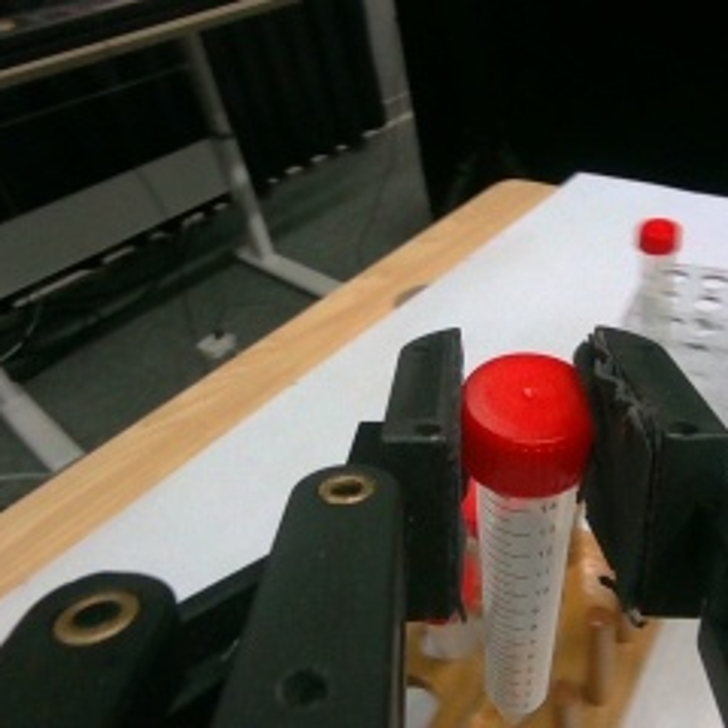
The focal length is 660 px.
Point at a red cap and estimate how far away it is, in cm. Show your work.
Position in the image: (529, 426)
Endpoints: (526, 356), (526, 495)
Size in the image = 495 − 356 = 139 px
Physical size ≈ 2.0 cm
Depth = focal length × physical size / size in the image = 660 × 2.0 / 139 = 9.5 cm
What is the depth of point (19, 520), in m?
0.433
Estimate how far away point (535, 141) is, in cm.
152.6
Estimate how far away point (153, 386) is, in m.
1.564
